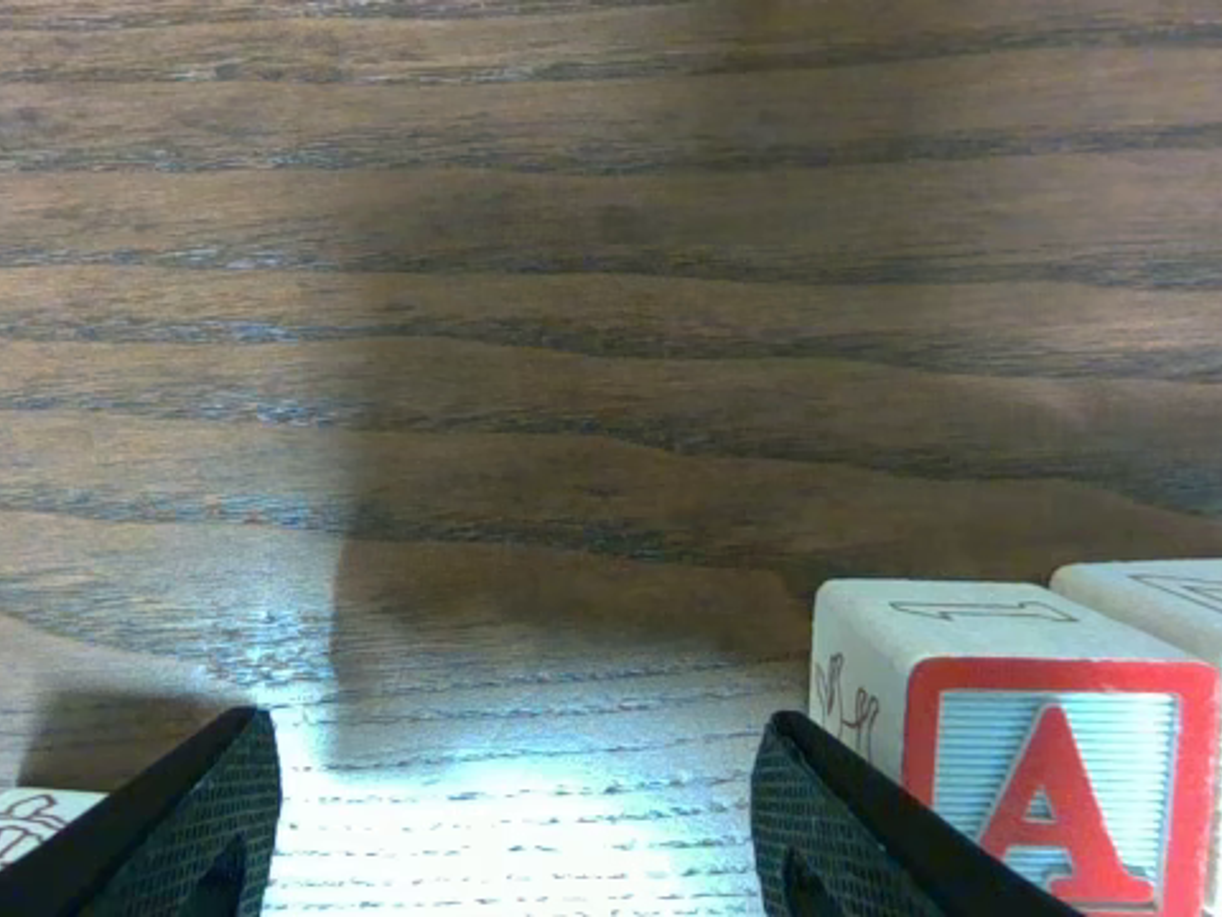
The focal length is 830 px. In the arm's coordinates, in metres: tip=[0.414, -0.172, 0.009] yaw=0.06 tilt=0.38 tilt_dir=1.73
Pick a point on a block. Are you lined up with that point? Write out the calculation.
Block: at (1006, 699)
Spot straight below the gripper: (504, 695)
Offset right in the picture ≈ 0.050 m
Offset up in the picture ≈ 0.012 m
Picture right, in the arm's axes = (cos(yaw), sin(yaw)) = (cos(0.06), sin(0.06)) = (0.998, 0.060)
Picture up, in the arm's axes = (-sin(yaw), cos(yaw)) = (-0.060, 0.998)
Move = offset right × picture right + offset up × picture up = 0.050 × (0.998, 0.060) + 0.012 × (-0.060, 0.998) = (0.049, 0.015) m
Target = tip + move = (0.414, -0.172) + (0.049, 0.015) = (0.463, -0.157) m
Distance to move = √(0.049² + 0.015²) = 0.051 m
Lined up (within 0.02 m)? 0.051 ≥ 0.02, so no
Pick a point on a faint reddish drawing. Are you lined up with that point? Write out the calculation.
Faint reddish drawing: at (6, 826)
Spot straight below the gripper: (504, 695)
Offset right in the picture ≈ -0.066 m
Offset up in the picture ≈ -0.018 m
Picture right, in the arm's axes = (cos(yaw), sin(yaw)) = (cos(0.06), sin(0.06)) = (0.998, 0.060)
Picture up, in the arm's axes = (-sin(yaw), cos(yaw)) = (-0.060, 0.998)
Move = offset right × picture right + offset up × picture up = -0.066 × (0.998, 0.060) + (-0.018) × (-0.060, 0.998) = (-0.065, -0.022) m
Target = tip + move = (0.414, -0.172) + (-0.065, -0.022) = (0.349, -0.194) m
Distance to move = √((-0.065)² + (-0.022)²) = 0.069 m
Lined up (within 0.02 m)? 0.069 ≥ 0.02, so no
